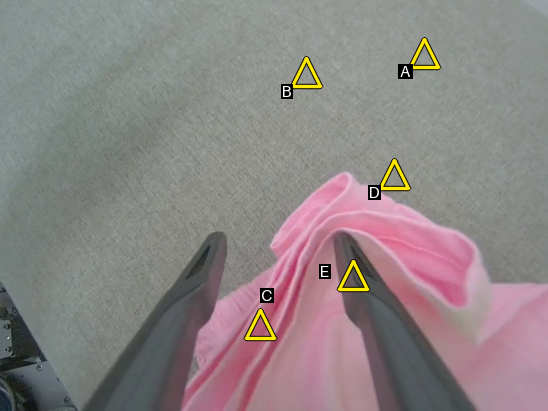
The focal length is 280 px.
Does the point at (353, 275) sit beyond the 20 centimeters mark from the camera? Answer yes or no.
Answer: No
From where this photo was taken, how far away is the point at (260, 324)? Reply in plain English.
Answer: 14.1 centimeters from the camera.
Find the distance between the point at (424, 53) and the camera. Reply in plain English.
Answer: Estimated at 19.9 centimeters.
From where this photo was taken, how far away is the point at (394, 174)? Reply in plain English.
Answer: 16.7 centimeters, roughly.
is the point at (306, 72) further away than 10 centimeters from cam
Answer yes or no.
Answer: Yes
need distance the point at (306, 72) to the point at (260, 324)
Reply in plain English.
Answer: About 16.1 centimeters apart.
